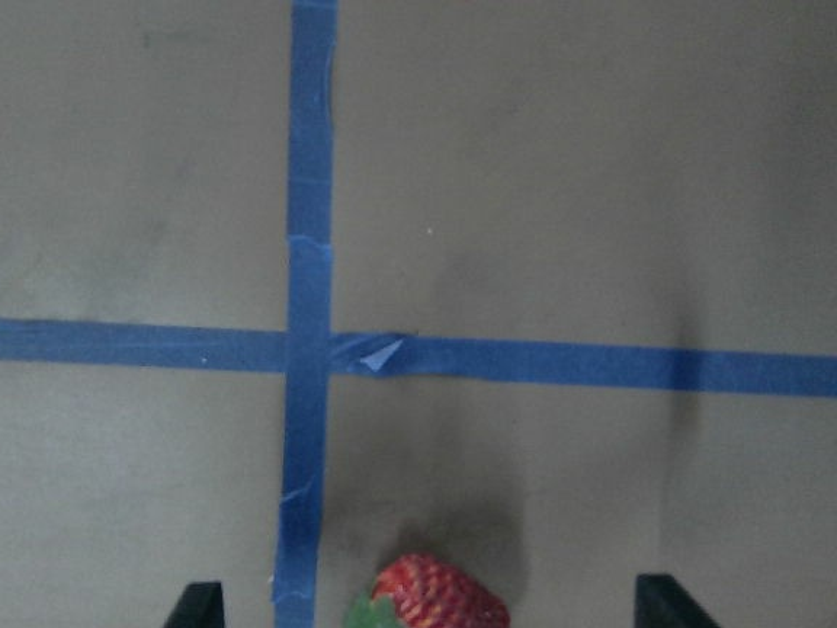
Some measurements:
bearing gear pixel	can't see any bearing gear
